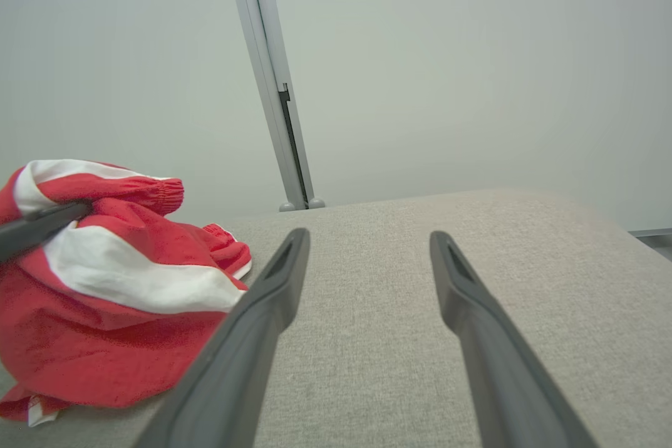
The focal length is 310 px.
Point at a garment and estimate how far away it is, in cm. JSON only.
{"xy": [112, 299], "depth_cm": 15.9}
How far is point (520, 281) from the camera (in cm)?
25.7
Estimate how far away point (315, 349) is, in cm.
21.4
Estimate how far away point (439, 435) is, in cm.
16.3
